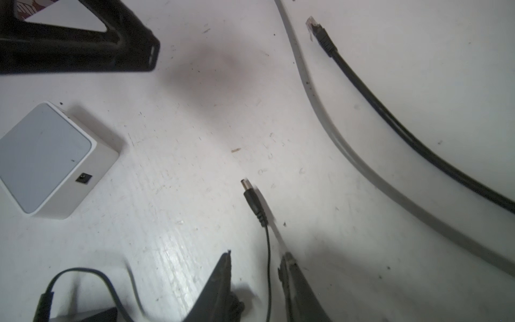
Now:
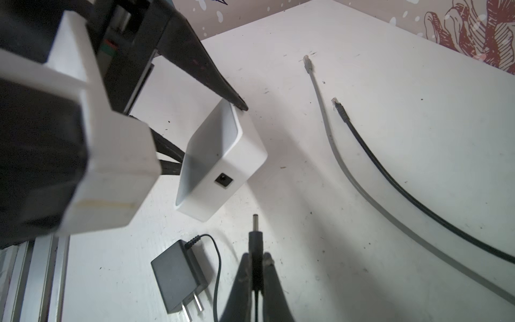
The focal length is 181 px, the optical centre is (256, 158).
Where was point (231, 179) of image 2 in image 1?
moved
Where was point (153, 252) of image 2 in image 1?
out of view
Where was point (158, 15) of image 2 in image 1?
moved
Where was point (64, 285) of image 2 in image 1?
out of view
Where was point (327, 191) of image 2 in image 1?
[309, 181]
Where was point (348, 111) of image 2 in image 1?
[335, 37]
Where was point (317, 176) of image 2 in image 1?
[291, 156]
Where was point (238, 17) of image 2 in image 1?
out of view
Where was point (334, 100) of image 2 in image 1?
[310, 21]
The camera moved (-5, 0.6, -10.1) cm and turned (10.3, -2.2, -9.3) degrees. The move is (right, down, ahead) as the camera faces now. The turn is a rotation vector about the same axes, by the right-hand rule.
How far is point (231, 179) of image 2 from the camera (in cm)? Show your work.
In image 1: it moved, so can't triangulate
Depth ≈ 11.5 cm
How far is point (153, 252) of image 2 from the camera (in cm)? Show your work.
In image 1: out of view, so can't triangulate
Depth ≈ 21.1 cm
